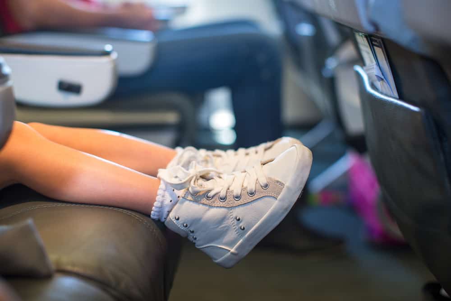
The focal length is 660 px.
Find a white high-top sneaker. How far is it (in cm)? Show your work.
Position in the image: (235, 203)
Edge pixels: (169, 228), (308, 172)
Apparent span = sqrt((308 - 169)^2 + (228 - 172)^2) = 150 px
Physical span: about 17.9 cm
Distance from the camera = focal length * physical span / apparent span = 660 * 17.9 / 150 = 78.8 cm
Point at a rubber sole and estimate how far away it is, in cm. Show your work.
Position in the image: (269, 216)
Edge pixels: (227, 268), (311, 157)
Apparent span = sqrt((311 - 227)^2 + (268 - 157)^2) = 139 px
Physical span: about 16.4 cm
Distance from the camera = focal length * physical span / apparent span = 660 * 16.4 / 139 = 77.9 cm
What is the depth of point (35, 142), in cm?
80.2
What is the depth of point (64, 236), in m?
0.70
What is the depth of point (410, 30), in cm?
59.6
